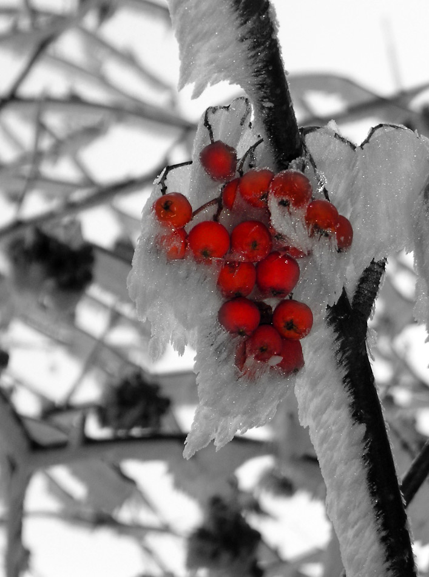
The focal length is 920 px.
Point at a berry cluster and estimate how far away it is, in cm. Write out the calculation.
Location: (252, 253)
Opposite edges: (218, 140), (289, 373)
Size in the image = √((289 − 218)² + (373 − 140)²) = 244 px
Actual size ≈ 4.6 cm
Distance from the camera = focal length × actual size / size in the image = 920 × 4.6 / 244 = 17.3 cm
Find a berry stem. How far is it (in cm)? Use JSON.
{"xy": [247, 154], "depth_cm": 17.9}
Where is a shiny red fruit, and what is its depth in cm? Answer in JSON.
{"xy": [277, 274], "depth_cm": 17.0}
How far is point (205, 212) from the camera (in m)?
0.18
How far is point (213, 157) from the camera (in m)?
0.18
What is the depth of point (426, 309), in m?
0.19
